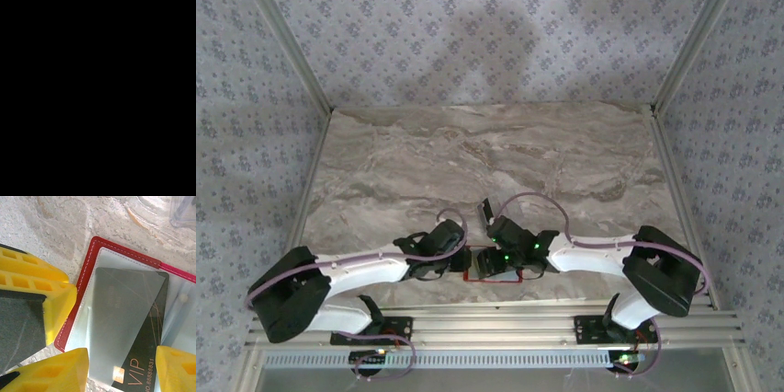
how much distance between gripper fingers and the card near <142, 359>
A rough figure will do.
Around 3cm, I'd say.

